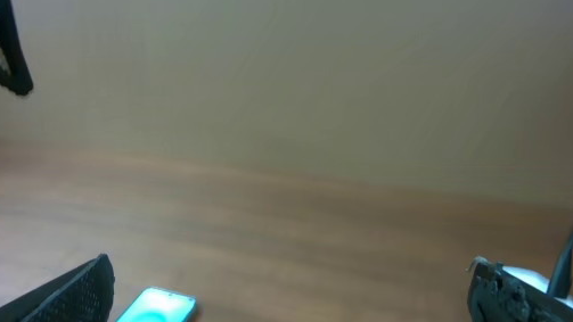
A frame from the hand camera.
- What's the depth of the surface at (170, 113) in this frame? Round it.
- 0.73m.
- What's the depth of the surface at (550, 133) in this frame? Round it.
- 0.56m.
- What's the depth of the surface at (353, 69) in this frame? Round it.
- 0.60m.
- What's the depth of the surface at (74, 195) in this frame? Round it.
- 0.64m.
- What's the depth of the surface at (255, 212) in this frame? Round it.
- 0.59m.
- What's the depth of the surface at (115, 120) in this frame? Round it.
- 0.77m.
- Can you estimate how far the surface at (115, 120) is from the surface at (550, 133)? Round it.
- 0.79m.
